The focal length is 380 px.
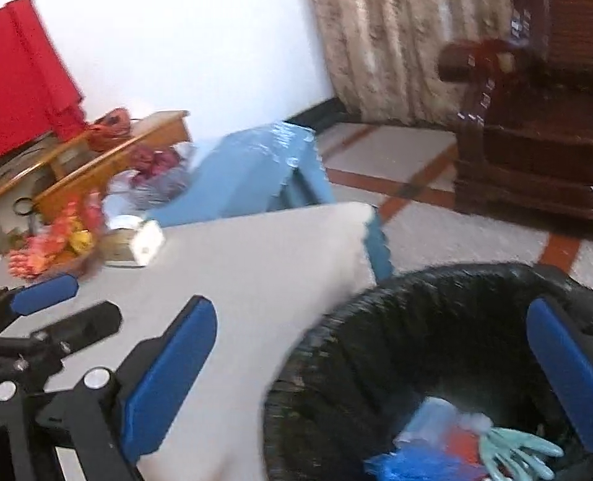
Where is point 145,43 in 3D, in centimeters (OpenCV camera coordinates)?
(-88.8, -103.0, 177.4)

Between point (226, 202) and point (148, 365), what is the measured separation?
750 mm

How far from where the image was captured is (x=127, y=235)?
676mm

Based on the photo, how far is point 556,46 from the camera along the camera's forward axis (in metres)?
1.131

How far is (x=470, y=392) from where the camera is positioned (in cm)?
42.3

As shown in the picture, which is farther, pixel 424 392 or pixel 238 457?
pixel 424 392

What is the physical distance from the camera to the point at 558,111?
996 mm

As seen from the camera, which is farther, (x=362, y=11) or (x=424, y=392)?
(x=362, y=11)

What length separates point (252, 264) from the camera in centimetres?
57.7

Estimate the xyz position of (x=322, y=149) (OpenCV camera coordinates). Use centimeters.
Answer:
(15.5, -55.4, 228.0)

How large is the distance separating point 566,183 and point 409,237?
58.1cm

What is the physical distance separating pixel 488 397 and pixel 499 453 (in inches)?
3.09

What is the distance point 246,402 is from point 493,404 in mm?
304

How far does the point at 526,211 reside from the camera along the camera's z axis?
3.875 feet

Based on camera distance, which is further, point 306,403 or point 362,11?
point 362,11

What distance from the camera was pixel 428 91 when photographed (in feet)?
6.507

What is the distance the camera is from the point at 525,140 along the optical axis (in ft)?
3.132

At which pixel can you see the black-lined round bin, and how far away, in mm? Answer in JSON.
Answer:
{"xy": [434, 298], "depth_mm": 390}
